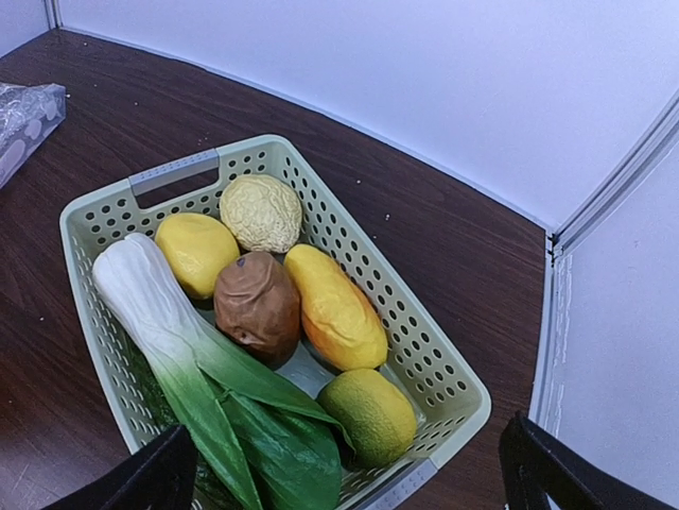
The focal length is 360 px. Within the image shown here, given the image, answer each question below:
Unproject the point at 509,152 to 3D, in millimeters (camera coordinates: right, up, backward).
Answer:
(226, 137, -446)

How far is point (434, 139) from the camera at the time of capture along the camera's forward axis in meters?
0.48

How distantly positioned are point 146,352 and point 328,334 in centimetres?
12.9

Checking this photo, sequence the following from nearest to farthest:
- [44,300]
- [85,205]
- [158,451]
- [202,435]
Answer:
[158,451]
[202,435]
[85,205]
[44,300]

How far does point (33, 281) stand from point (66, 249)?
0.12 meters

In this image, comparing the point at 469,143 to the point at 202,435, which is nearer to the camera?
the point at 202,435

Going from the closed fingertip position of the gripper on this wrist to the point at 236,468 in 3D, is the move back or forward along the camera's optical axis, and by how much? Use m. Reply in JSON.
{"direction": "forward", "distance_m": 0.078}

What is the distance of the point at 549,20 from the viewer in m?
0.30

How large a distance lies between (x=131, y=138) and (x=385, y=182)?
0.33 metres

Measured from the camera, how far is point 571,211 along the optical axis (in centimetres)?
46.1

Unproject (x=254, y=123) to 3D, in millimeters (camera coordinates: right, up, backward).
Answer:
(-120, 171, -449)

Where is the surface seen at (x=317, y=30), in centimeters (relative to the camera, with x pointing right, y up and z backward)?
(-3.7, 30.4, -42.9)

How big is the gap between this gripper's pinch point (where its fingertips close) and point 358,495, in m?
0.14

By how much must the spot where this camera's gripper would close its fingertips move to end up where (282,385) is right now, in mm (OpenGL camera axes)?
(-39, -25, -114)

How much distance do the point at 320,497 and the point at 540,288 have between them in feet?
1.17

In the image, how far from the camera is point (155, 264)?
0.768 ft

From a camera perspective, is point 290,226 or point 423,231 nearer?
point 290,226

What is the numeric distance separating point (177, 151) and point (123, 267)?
0.22 metres

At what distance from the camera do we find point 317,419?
19.9 cm

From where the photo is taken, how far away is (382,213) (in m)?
0.41

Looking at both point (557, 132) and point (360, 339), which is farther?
point (557, 132)

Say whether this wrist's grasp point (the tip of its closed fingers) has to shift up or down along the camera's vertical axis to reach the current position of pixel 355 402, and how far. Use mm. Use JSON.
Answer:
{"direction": "down", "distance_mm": 39}

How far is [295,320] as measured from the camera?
0.26m

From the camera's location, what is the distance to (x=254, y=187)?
288mm

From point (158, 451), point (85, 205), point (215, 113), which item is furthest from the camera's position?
point (215, 113)

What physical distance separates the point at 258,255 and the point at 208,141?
0.787 ft

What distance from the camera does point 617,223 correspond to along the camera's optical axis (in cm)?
37.9
